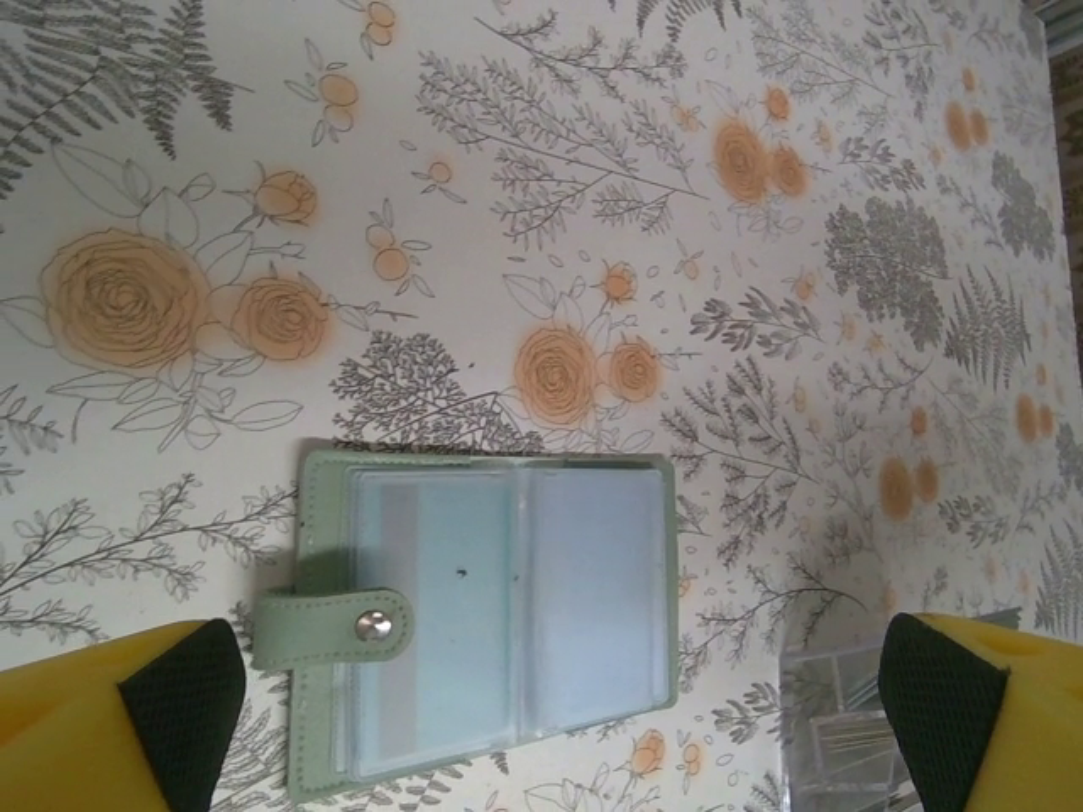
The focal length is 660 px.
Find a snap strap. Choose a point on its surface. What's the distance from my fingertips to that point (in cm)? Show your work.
Where the fingertips would meet: pixel (559, 648), depth ≈ 9.4 cm
Snap strap: pixel (332, 628), depth ≈ 18.9 cm
Forward = object depth - fingertip depth = 18.9 - 9.4 = 9.5 cm
Right of the fingertips ≈ -6.3 cm
Down from the fingertips ≈ 2.9 cm
Total distance = sqrt(forward^2 + right^2 + down^2) = sqrt(9.5^2 + (-6.3)^2 + 2.9^2) = 11.8 cm
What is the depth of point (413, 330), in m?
0.232
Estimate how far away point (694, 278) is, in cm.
31.7
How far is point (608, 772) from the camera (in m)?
0.261
